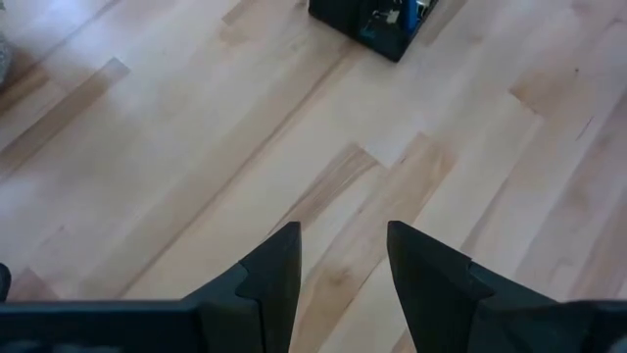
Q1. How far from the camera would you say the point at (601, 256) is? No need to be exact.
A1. 27 cm

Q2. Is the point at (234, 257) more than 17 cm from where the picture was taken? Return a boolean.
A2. True

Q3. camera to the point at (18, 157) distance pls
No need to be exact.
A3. 27 cm

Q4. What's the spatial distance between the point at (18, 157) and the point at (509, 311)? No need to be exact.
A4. 36 cm

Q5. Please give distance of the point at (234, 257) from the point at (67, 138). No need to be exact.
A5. 18 cm

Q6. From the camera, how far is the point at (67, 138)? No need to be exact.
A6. 27 cm

